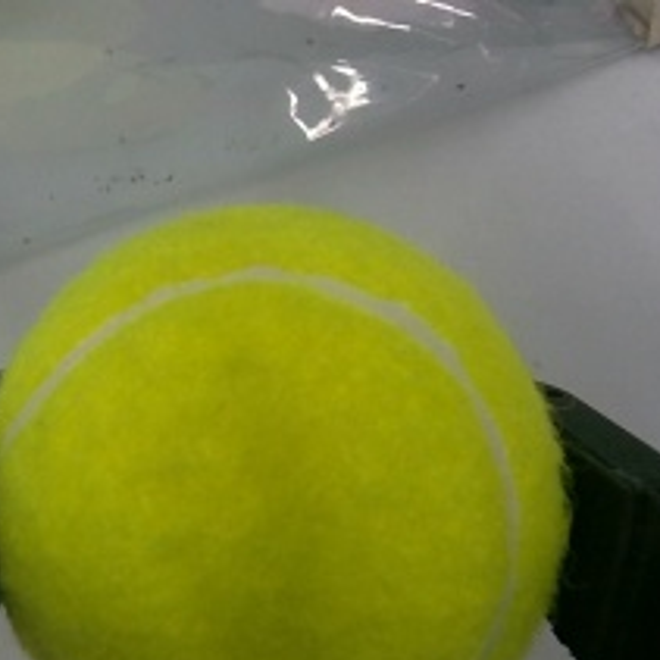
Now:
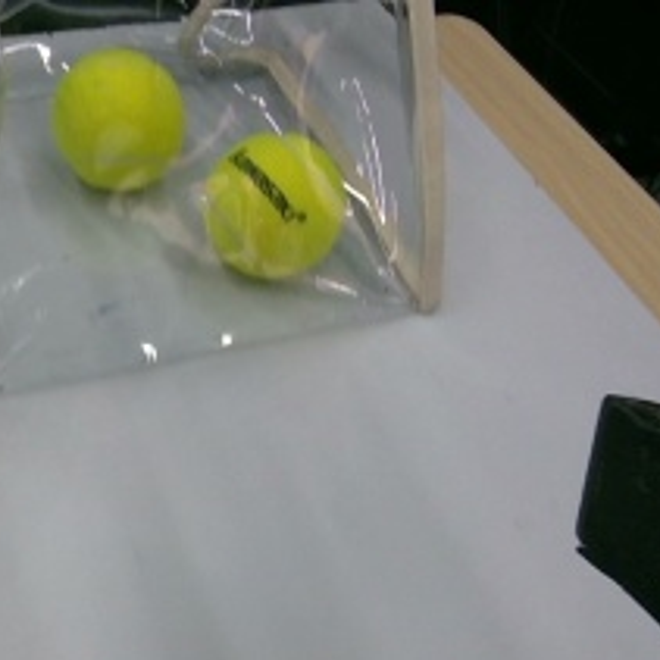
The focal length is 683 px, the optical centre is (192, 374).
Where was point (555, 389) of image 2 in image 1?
out of view
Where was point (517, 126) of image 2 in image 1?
out of view
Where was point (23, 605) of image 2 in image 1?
out of view
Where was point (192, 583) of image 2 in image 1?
out of view
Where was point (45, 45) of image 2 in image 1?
out of view
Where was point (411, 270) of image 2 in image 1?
out of view
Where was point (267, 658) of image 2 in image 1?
out of view
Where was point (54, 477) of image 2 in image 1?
out of view
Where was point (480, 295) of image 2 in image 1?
out of view
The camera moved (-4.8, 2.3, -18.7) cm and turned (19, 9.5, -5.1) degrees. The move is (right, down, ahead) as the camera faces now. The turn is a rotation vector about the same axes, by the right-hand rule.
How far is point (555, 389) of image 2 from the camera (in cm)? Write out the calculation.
In image 1: out of view, so can't triangulate
Depth by eye ≈ 32.4 cm
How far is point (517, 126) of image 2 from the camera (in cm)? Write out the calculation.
In image 1: out of view, so can't triangulate
Depth by eye ≈ 46.9 cm
